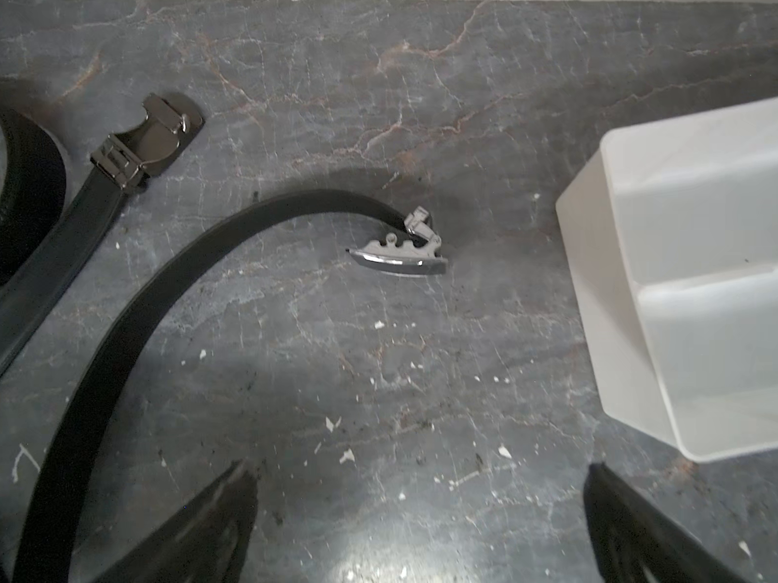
The remaining forward travel before the fingers are even with the black belt seen at (136, 155) is 21cm.
To point right at the black belt seen at (136, 155), I need to shift 24cm left and 6cm up.
